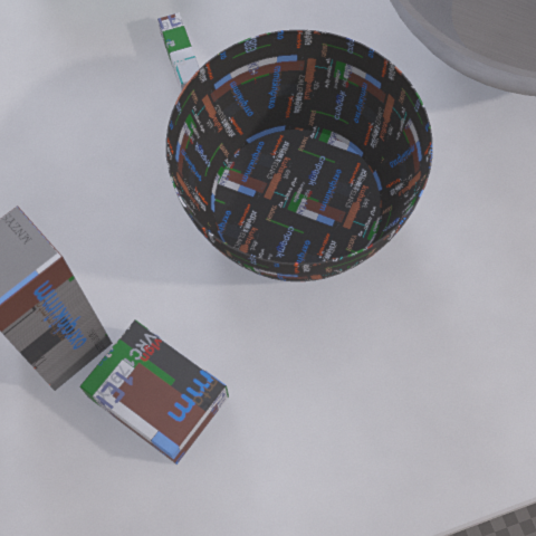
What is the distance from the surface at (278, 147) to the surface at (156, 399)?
7.8 inches
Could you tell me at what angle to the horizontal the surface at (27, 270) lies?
0°
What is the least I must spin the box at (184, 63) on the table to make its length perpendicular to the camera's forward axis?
72°
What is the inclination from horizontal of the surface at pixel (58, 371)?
90°
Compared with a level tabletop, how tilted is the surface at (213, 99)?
77°
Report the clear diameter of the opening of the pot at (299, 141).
6.1 inches
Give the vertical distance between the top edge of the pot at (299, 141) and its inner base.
3.3 inches
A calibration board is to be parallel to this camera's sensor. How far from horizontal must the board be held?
22°
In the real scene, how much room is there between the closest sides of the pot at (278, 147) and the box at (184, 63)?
1.8 inches
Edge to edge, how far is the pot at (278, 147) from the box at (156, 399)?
2.5 inches
